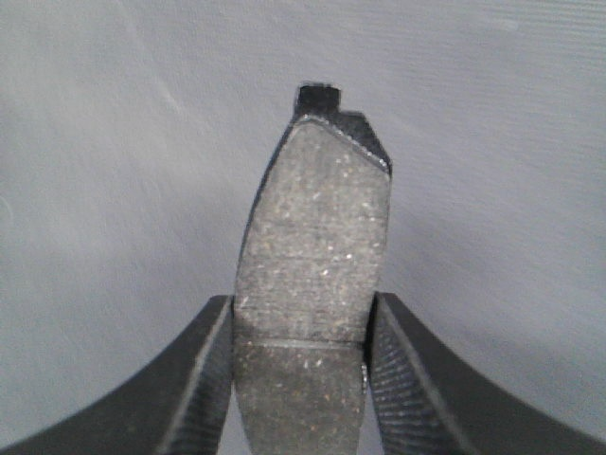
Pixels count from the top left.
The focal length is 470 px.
Query: More than 1.3 inches between the camera and the point at (514, 439)? Answer yes or no.
Result: Yes
Query: More than 20 inches between the camera and the point at (561, 348)? Answer yes or no.
Result: No
Query: More than 3.4 inches between the camera and the point at (322, 20)? Answer yes or no.
Result: Yes
Query: More than 4.5 inches between the camera and the point at (140, 24)? Answer yes or no.
Result: Yes
Query: More than 10 inches between the camera and the point at (131, 39)? Answer yes or no.
Result: No
Query: More than 3.7 inches between the camera and the point at (66, 227)? Answer yes or no.
Result: Yes
